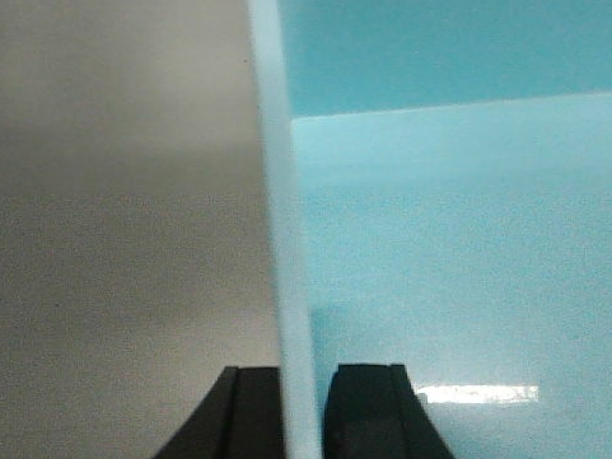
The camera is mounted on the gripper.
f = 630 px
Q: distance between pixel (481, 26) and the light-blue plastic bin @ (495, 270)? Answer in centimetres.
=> 7.0 centimetres.
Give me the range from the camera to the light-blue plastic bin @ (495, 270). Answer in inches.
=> 7.4 inches.
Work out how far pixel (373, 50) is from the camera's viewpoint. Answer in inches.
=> 6.6 inches.
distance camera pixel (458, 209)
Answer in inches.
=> 7.5 inches.
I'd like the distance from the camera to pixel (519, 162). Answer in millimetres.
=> 197 millimetres.
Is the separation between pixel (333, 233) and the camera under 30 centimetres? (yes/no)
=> Yes.
